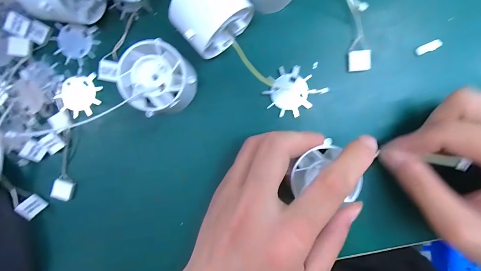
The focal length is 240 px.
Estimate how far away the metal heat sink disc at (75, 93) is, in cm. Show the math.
Edge pixels: (53, 98), (96, 98)
True size ≈ 3.7 cm
Size in pixels = 96 - 53 = 43 px
Depth = focal length × true size / size in pixels = 240 × 3.7 / 43 = 20.7 cm
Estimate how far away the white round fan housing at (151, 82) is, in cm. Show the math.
Edge pixels: (116, 80), (197, 80)
True size ≈ 6.3 cm
Size in pixels = 197 - 116 = 81 px
Depth = focal length × true size / size in pixels = 240 × 6.3 / 81 = 18.7 cm
